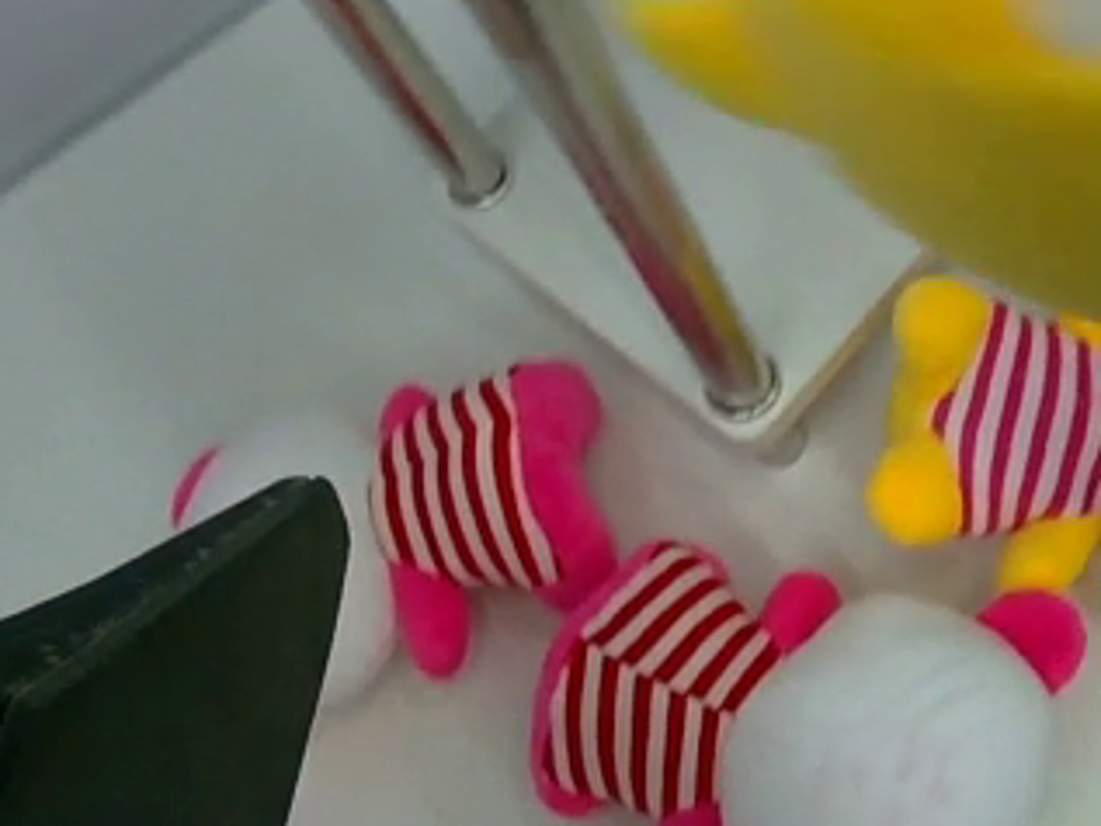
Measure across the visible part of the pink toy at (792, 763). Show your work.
Physical size ≈ 17.4 cm
Endpoints: (535, 698), (1033, 825)
Apparent size = sqrt((1033 - 535)^2 + (825 - 698)^2) = 514 px
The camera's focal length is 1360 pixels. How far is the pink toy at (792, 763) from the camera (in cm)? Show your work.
Distance = focal length * physical size / apparent size = 1360 * 17.4 / 514 = 46.0 cm
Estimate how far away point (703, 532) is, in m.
0.57
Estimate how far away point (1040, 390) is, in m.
0.49
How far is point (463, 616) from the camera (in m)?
0.54
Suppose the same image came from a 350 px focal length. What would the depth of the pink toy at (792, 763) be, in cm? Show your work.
Distance = focal length * physical size / apparent size = 350 * 17.4 / 514 = 11.8 cm
